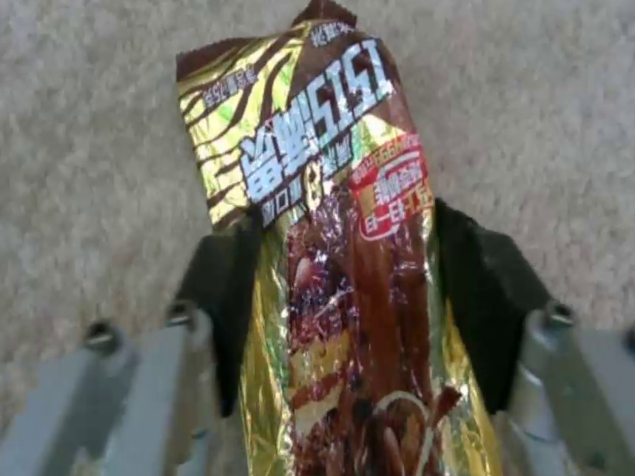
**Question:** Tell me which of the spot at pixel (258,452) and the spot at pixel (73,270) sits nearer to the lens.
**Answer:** The spot at pixel (258,452)

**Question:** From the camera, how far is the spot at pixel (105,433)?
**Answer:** Roughly 72mm

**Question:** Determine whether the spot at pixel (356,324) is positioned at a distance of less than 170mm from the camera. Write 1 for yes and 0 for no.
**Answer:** 1

